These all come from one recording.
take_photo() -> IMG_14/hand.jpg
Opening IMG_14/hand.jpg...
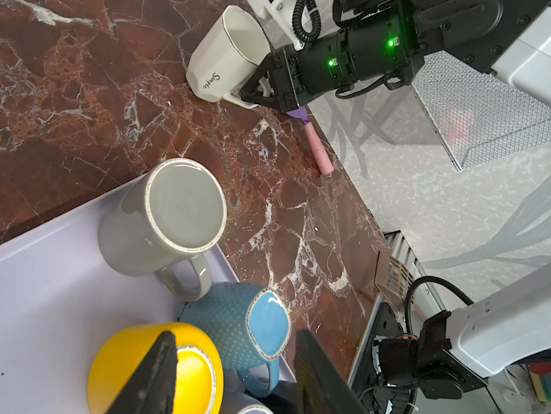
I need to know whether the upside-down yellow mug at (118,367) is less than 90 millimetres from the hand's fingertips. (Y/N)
N
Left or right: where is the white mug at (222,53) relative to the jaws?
left
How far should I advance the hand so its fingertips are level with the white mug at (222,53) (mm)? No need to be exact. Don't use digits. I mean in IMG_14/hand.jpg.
three hundred thirty-six millimetres
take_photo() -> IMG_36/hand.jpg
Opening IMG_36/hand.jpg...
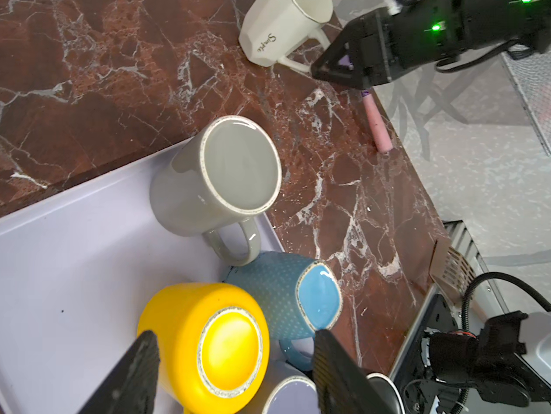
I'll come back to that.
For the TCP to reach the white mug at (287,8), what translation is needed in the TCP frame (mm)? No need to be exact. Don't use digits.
right: sixty-two millimetres; up: one hundred millimetres; forward: three hundred twenty-one millimetres
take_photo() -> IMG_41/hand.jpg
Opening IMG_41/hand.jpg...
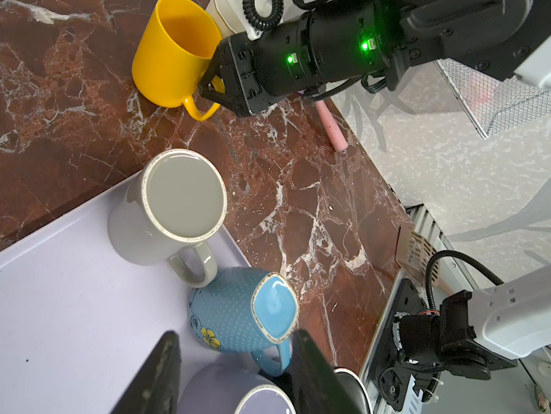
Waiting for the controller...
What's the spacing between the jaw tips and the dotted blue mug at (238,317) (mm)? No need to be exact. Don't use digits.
one hundred seventy-six millimetres
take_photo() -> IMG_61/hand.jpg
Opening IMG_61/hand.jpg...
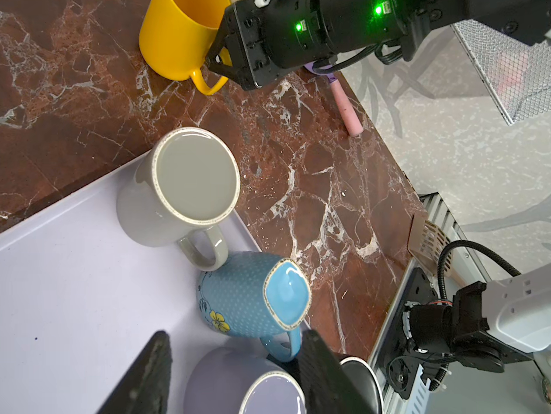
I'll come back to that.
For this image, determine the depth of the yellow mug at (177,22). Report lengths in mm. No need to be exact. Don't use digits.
two hundred ninety-five millimetres
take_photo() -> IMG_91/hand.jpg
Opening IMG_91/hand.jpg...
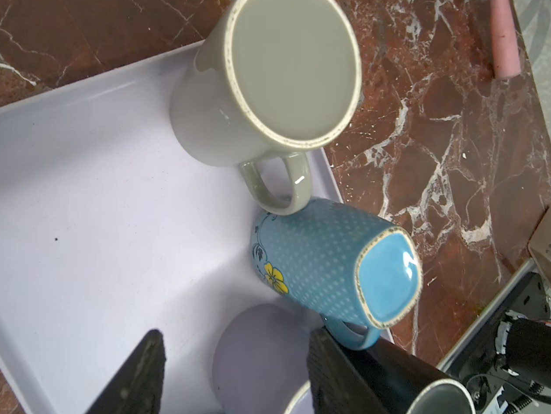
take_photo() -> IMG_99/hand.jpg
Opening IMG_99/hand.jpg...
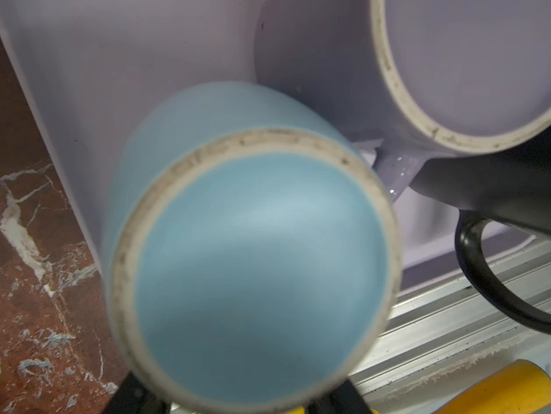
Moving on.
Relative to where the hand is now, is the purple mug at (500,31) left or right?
right
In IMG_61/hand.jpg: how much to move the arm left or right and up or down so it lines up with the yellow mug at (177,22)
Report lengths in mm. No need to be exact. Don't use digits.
left: fifty-six millimetres; up: eighty-six millimetres
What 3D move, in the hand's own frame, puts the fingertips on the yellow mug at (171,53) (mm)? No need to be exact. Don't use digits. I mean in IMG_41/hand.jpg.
left: sixty-four millimetres; up: fifty-nine millimetres; forward: two hundred sixty-eight millimetres
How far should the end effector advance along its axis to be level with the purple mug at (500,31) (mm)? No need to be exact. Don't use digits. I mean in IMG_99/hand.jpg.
twenty millimetres
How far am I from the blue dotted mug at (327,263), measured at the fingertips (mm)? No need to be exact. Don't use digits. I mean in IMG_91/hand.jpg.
ninety-seven millimetres
